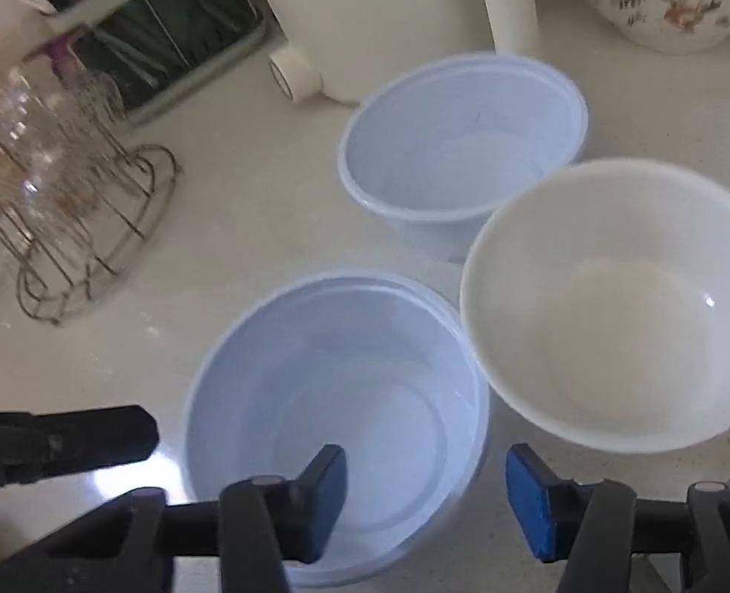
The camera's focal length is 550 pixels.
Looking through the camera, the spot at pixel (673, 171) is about 7.1 inches away.
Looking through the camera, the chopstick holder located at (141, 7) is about 15.1 inches away.
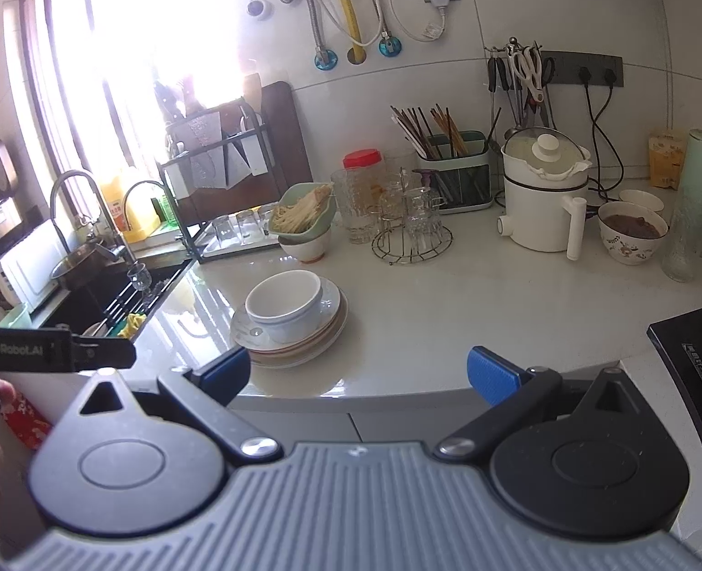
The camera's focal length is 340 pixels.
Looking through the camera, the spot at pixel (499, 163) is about 28.1 inches away.
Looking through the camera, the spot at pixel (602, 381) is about 2.7 inches away.
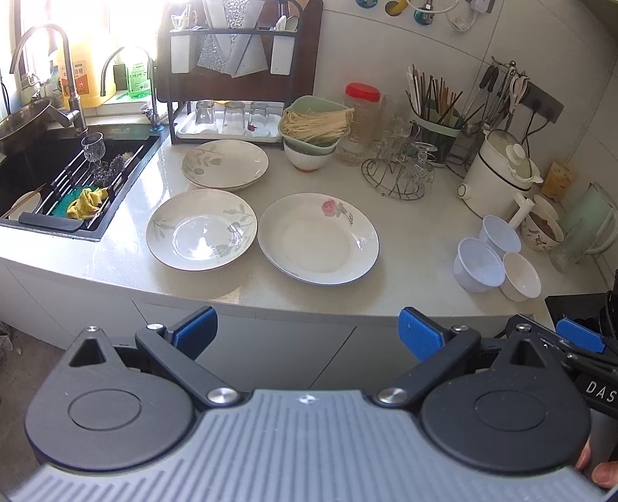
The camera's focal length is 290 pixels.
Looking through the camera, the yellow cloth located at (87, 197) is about 20.8 inches away.
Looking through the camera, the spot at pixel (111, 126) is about 26.5 inches away.
